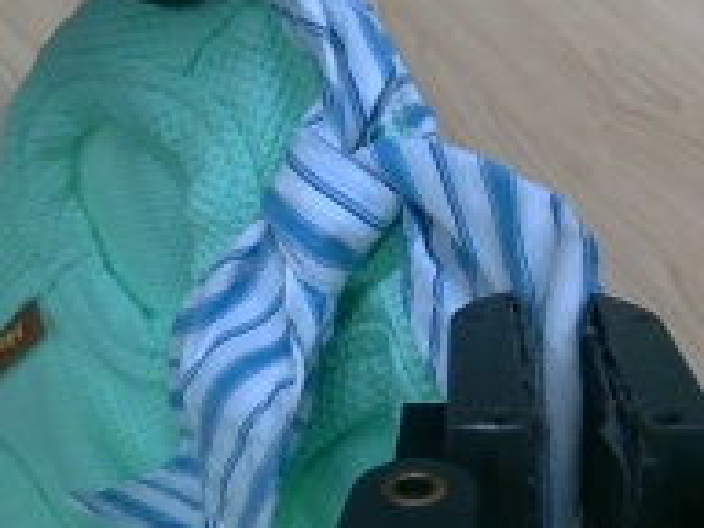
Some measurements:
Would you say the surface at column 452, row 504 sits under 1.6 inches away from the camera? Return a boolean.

False

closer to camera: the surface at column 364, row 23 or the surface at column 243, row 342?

That's the surface at column 243, row 342.

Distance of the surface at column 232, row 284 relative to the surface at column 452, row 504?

2.3 inches or so.

